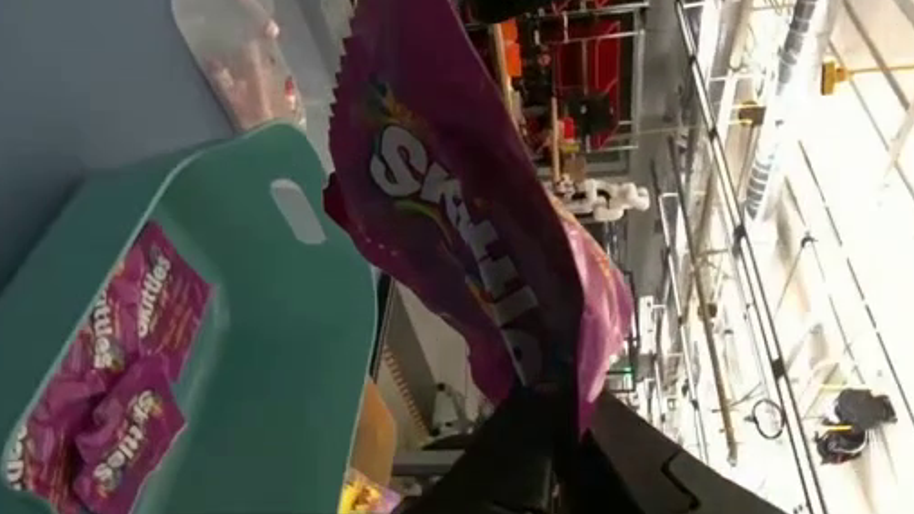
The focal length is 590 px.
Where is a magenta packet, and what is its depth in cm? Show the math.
Pixel: (435, 199)
Endpoints: (348, 38), (583, 425)
Apparent span = √((583 − 348)² + (425 − 38)²) = 453 px
True span ≈ 7.1 cm
Depth = focal length × true span ÷ apparent span = 590 × 7.1 ÷ 453 = 9.2 cm
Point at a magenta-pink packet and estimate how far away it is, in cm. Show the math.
Pixel: (172, 287)
Endpoints: (169, 243), (178, 378)
Apparent span = √((178 − 169)² + (378 − 243)²) = 135 px
True span ≈ 8.8 cm
Depth = focal length × true span ÷ apparent span = 590 × 8.8 ÷ 135 = 38.5 cm
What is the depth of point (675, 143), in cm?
506.3
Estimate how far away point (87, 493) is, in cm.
30.2
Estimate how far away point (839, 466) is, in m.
3.961
